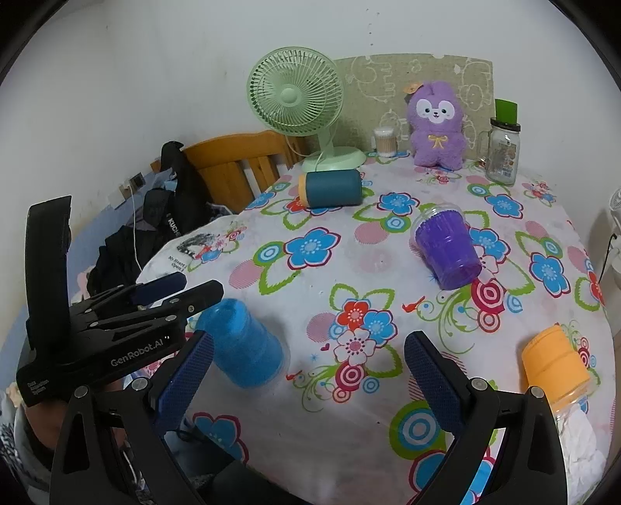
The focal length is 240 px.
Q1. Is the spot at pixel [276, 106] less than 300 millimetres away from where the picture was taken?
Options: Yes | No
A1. No

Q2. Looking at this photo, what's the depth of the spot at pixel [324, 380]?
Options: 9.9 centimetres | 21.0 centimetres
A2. 21.0 centimetres

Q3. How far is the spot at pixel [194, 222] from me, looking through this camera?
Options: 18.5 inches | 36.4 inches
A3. 36.4 inches

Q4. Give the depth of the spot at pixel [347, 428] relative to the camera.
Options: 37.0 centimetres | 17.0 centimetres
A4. 17.0 centimetres

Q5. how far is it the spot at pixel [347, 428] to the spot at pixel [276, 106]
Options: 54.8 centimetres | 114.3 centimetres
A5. 54.8 centimetres

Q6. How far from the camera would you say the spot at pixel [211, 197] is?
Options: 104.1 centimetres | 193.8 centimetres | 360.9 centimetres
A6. 104.1 centimetres

